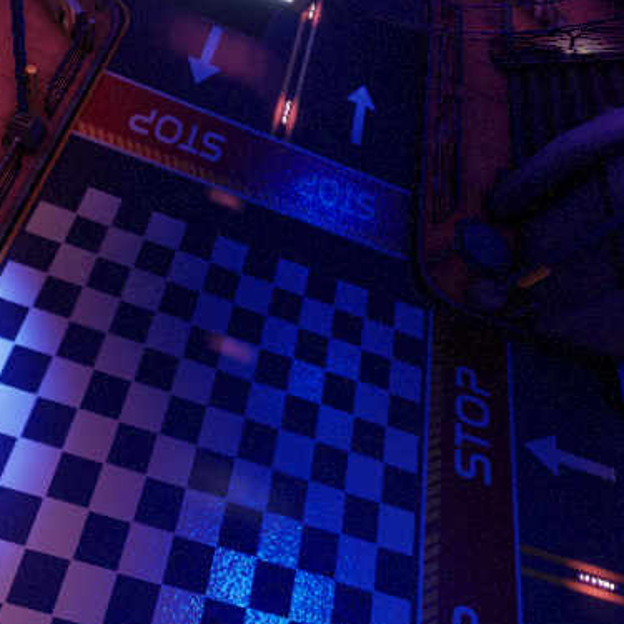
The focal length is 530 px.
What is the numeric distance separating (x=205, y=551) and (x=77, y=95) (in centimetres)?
1208

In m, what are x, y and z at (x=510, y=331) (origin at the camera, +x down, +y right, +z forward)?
(0.49, 5.71, 17.18)

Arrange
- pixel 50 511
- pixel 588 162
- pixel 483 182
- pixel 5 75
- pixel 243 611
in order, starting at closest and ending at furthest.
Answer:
pixel 50 511 < pixel 243 611 < pixel 5 75 < pixel 588 162 < pixel 483 182

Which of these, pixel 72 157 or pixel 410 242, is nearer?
pixel 72 157

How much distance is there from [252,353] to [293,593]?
5.17m

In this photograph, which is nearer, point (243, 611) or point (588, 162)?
point (243, 611)

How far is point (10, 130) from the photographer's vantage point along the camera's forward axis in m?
11.9

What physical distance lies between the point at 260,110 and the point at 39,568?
13.6 m

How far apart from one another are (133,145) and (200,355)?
6331mm

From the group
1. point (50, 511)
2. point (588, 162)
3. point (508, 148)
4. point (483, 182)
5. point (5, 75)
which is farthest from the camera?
point (508, 148)

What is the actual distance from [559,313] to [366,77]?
10325 mm

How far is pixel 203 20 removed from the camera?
56.1 feet

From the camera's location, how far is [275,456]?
41.5 ft

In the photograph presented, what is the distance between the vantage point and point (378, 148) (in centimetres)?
1810

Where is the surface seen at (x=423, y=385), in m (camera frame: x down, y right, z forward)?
(1.88, 2.83, 15.19)

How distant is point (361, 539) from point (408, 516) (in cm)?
138

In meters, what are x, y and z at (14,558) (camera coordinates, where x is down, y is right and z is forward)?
(4.62, -5.64, 9.70)

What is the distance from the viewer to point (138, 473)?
11201mm

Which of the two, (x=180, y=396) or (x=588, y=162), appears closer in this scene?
(x=180, y=396)

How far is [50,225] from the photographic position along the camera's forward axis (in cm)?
1224

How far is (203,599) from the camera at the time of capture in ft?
35.9

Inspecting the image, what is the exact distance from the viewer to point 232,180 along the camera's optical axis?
1508 cm

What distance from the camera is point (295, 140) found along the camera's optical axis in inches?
657
